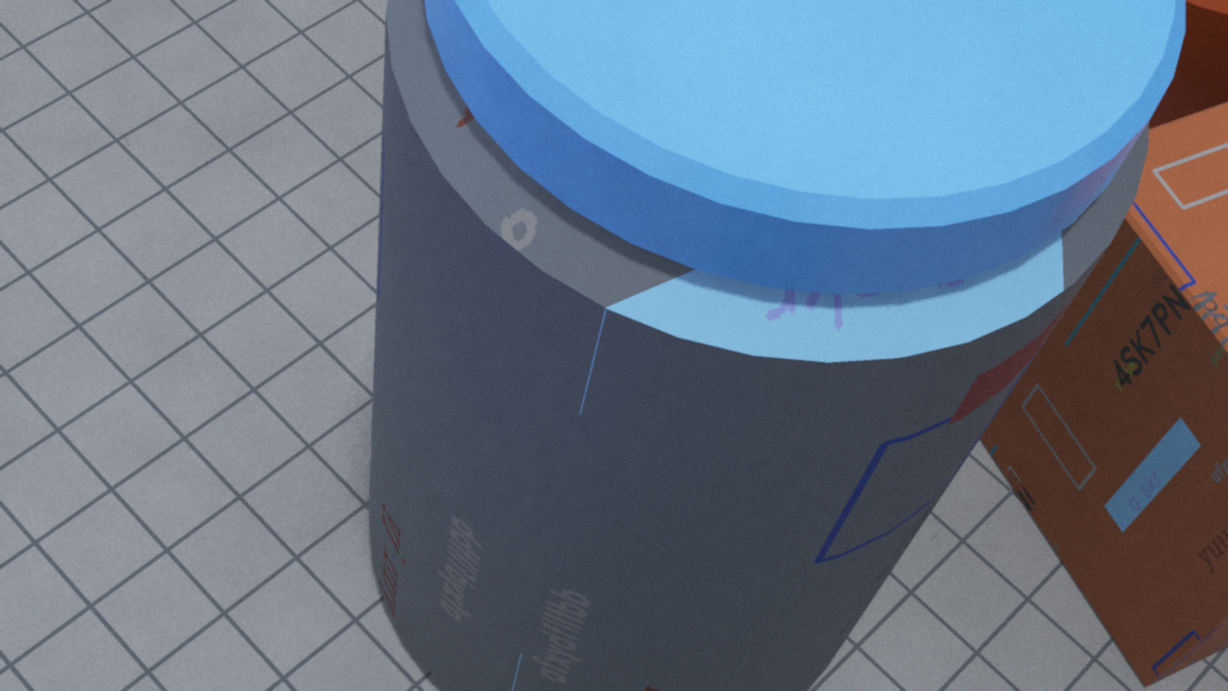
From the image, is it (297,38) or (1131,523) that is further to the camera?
(297,38)

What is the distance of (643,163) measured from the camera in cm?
15.5

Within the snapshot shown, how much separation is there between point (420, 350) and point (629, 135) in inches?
2.39

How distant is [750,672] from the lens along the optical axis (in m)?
0.25

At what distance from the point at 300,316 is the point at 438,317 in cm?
12.9

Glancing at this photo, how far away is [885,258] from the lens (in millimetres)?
160

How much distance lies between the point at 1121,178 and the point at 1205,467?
98mm

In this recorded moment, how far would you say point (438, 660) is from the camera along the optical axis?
271 mm

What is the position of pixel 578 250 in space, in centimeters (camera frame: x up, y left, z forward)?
(1.0, 0.4, 16.9)

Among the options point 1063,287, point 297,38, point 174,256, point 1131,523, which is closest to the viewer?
point 1063,287

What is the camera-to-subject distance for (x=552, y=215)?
16.9 cm

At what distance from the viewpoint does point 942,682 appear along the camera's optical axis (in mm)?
296

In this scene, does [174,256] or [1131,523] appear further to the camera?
[174,256]

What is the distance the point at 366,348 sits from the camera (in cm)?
31.6

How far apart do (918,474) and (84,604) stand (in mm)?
152

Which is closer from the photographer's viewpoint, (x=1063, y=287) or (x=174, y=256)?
(x=1063, y=287)

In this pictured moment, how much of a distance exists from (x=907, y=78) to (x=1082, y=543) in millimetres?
163

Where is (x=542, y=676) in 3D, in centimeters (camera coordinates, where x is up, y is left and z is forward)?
(-5.0, 1.1, 25.0)

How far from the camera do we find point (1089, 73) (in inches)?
6.60

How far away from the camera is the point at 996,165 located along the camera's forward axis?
0.522ft

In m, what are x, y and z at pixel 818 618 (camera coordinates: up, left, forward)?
(-0.039, -0.029, 0.238)

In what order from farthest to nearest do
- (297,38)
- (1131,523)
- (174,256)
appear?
1. (297,38)
2. (174,256)
3. (1131,523)
